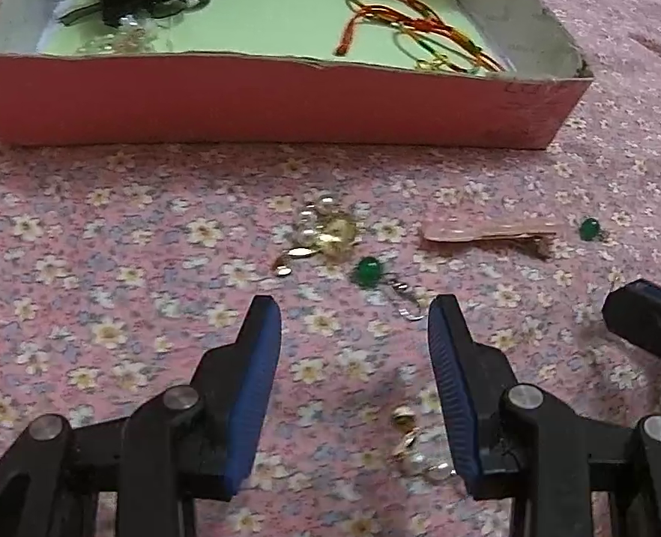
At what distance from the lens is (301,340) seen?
0.15m

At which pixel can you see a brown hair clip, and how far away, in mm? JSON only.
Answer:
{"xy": [489, 235], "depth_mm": 175}

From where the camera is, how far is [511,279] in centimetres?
17.2

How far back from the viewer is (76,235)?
144 millimetres

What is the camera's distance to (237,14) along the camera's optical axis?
0.22m

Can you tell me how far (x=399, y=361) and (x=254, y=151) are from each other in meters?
0.10

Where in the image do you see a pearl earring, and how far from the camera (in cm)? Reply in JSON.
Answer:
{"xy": [418, 442], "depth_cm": 13.7}

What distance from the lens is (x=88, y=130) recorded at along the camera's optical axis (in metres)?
0.15

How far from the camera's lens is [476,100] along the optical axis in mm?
173

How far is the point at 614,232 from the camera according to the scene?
0.20m

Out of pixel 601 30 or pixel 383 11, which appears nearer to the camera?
pixel 383 11

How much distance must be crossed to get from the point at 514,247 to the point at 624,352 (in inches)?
2.65

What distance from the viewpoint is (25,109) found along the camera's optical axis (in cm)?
13.5

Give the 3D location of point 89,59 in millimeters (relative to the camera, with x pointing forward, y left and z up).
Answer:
(123, 79, 64)

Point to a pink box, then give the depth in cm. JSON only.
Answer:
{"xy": [282, 101], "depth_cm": 15.7}

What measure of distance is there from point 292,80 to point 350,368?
97 mm

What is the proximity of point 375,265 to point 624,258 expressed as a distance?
129 mm

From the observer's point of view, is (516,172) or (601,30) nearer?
(516,172)

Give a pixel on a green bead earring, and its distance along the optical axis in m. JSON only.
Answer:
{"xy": [369, 274], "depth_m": 0.162}

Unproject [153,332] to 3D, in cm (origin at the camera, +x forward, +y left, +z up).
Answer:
(13.7, 5.5, -2.1)

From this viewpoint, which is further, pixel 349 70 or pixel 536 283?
pixel 536 283
